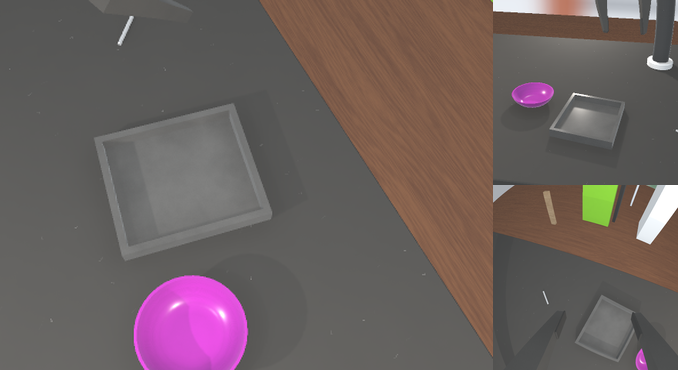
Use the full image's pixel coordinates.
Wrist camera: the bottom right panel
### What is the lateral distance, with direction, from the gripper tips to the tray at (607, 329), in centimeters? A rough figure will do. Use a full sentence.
Lining my fingers up with the tray at (607, 329) takes a sideways move of 2 cm right.

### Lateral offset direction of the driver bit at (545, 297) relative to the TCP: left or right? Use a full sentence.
For alignment with the driver bit at (545, 297), the direction of travel is left.

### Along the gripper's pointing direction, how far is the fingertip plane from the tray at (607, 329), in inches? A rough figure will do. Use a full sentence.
The fingertips would draw even with the tray at (607, 329) after a forward move of 6 in.

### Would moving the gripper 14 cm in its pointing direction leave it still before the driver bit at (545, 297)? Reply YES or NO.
YES

